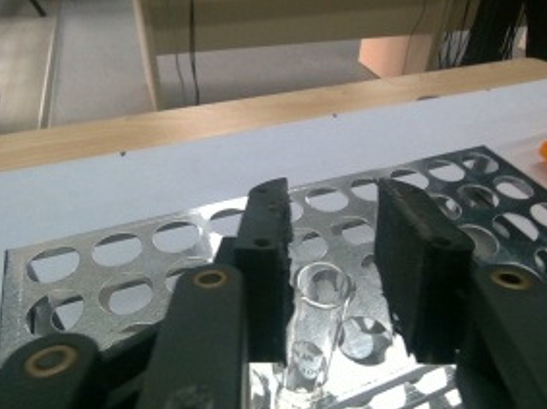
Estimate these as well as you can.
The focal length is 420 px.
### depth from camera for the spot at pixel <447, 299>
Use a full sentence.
The estimated depth of the spot at pixel <447, 299> from the camera is 7.9 centimetres.

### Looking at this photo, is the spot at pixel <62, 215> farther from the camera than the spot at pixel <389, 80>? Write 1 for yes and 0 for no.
0

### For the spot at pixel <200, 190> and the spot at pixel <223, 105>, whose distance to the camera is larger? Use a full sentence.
Out of the spot at pixel <200, 190> and the spot at pixel <223, 105>, the one further from the camera is the spot at pixel <223, 105>.

